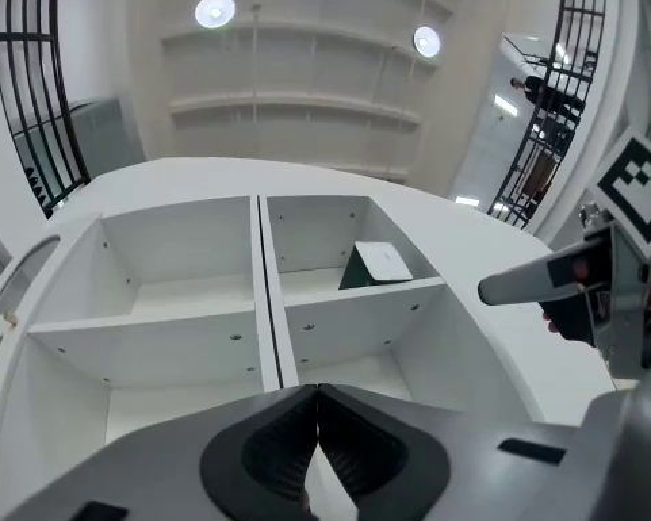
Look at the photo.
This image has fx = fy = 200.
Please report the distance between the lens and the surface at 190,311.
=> Around 0.204 meters.
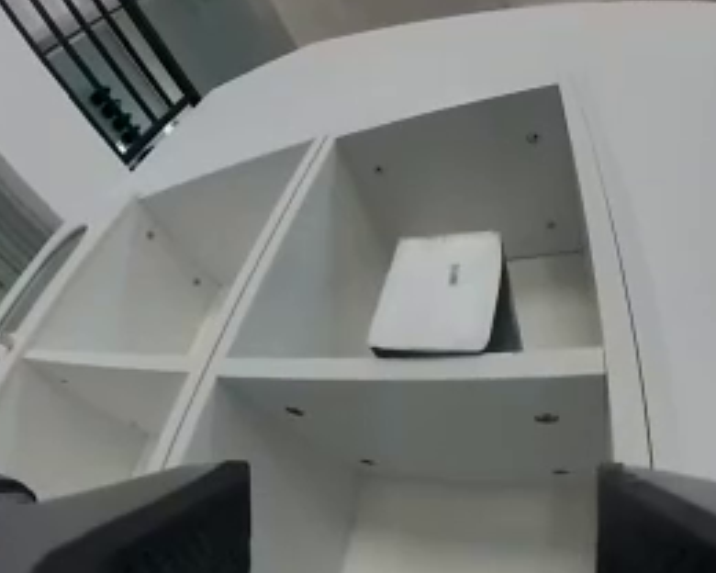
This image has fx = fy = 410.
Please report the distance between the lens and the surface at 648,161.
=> Around 0.526 meters.
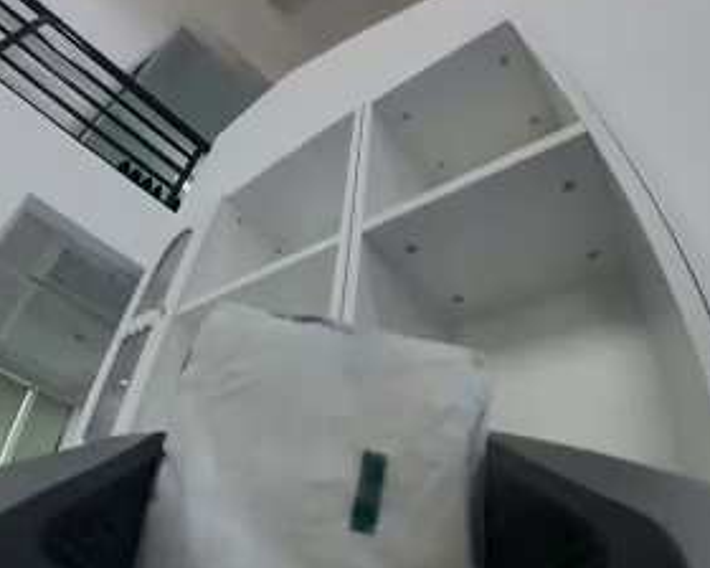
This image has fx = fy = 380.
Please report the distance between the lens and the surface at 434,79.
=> Around 0.563 meters.
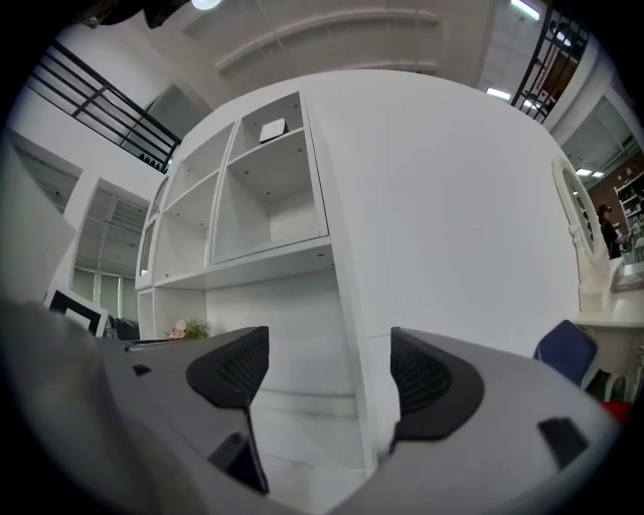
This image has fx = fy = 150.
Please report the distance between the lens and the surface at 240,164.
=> Around 0.381 meters.
